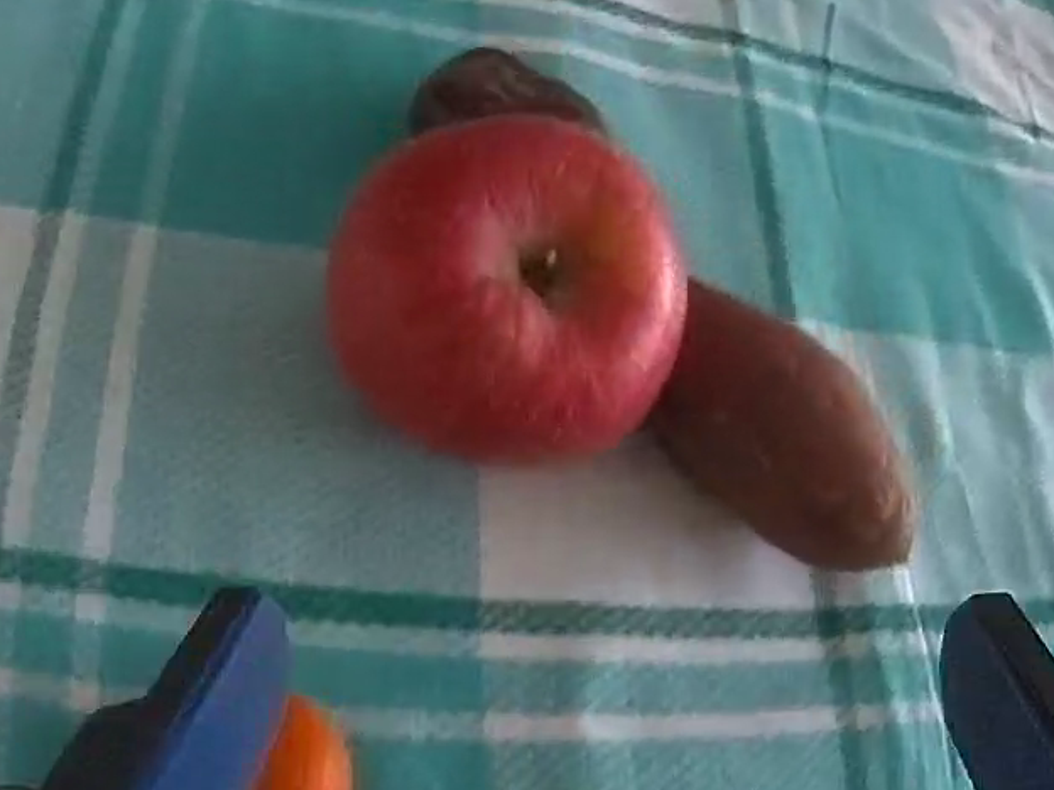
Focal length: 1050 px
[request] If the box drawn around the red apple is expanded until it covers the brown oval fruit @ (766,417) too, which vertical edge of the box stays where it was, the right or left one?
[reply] left
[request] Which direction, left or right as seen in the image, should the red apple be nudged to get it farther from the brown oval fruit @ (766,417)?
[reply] left
